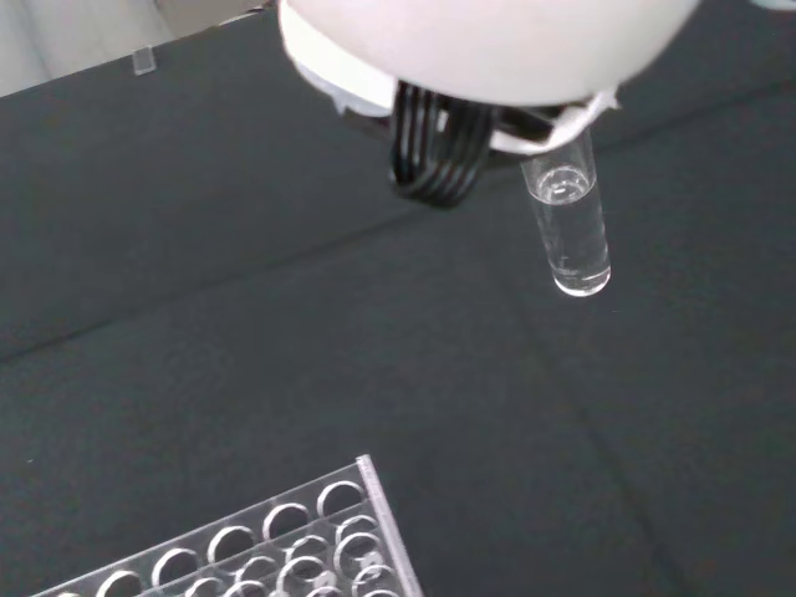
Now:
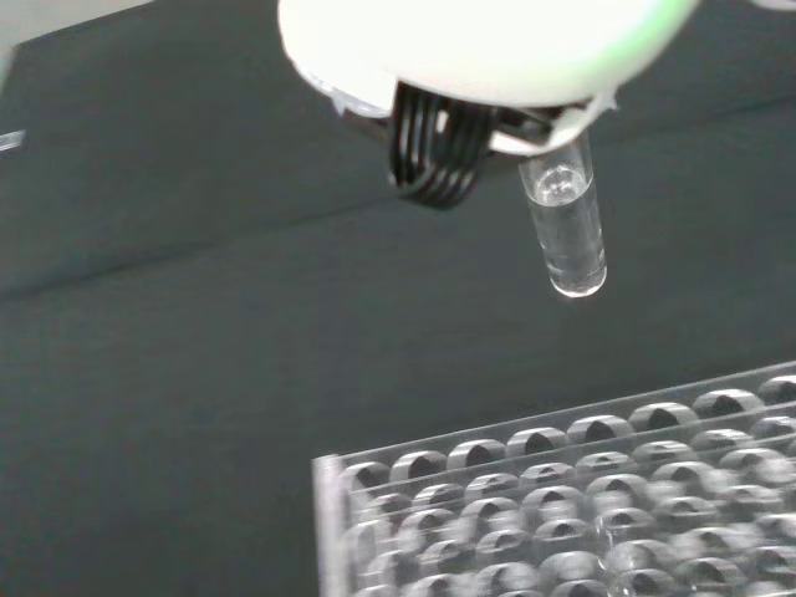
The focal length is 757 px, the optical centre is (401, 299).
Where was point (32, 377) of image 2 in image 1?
out of view
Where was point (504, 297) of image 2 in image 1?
[64, 461]
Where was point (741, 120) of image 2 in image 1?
[292, 262]
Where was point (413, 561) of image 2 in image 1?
out of view
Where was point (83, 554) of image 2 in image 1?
out of view
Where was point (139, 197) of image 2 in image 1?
out of view
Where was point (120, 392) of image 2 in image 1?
out of view
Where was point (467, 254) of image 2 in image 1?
[35, 419]
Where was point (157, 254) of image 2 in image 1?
out of view
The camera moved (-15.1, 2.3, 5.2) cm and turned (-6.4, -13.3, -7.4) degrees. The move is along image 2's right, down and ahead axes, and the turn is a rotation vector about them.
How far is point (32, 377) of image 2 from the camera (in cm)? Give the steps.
Same point in image 1: out of view, so can't triangulate
Estimated depth ~ 48.2 cm
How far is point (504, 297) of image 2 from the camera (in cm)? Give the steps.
Same point in image 1: (64, 461)
Lens distortion: small
Corrected for the turn = (64, 461) rotated by (6.4, 13.3, 7.4) degrees = (250, 336)
Parallax in x = 250 - 504 = -254 px
Pixels from centre = 250 - 401 = -151 px
Depth = (focal length * move right - pixels from centre * move ahead) / parallax = (757 * (-15.1) - (-151) * 5.2) / (-254) = (-11430.7 - (-785.2)) / (-254) = -10645.5 / (-254) = 41.9 cm
